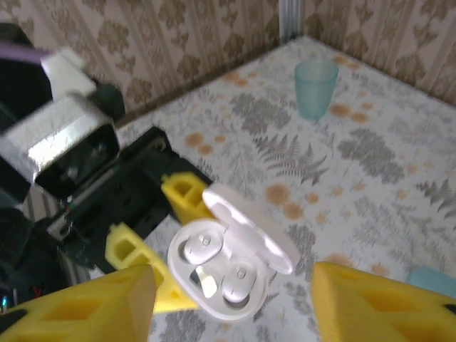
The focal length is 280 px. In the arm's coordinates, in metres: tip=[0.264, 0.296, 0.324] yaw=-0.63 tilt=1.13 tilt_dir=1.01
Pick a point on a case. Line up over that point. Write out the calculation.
Case: at (221, 274)
Spot straight below the gripper: (249, 315)
Offset right in the picture ≈ -0.014 m
Offset up in the picture ≈ 0.019 m
Picture right, in the arm's axes = (cos(yaw), sin(yaw)) = (cos(-0.63), sin(-0.63)) = (0.808, -0.589)
Picture up, in the arm's axes = (-sin(yaw), cos(yaw)) = (0.589, 0.808)
Move = offset right × picture right + offset up × picture up = -0.014 × (0.808, -0.589) + 0.019 × (0.589, 0.808) = (0.000, 0.024) m
Target = tip + move = (0.264, 0.296) + (0.000, 0.024) = (0.264, 0.320) m
Distance to move = √(0.000² + 0.024²) = 0.024 m
Lined up before the move (within 0.02 m)? 0.024 ≥ 0.02, so no
